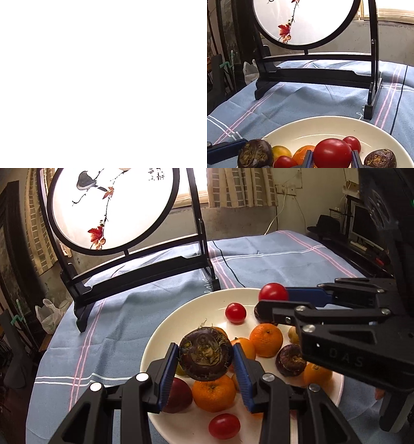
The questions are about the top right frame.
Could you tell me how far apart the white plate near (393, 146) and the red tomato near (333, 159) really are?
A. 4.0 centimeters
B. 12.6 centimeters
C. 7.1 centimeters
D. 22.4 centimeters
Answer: B.
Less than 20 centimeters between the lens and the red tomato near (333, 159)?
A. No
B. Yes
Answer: B.
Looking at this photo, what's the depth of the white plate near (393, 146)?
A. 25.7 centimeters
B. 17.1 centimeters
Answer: B.
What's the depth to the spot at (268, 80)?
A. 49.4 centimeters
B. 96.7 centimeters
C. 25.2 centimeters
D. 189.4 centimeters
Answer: A.
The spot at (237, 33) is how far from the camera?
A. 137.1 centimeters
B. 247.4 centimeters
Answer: A.
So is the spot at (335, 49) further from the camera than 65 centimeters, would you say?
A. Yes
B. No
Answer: A.
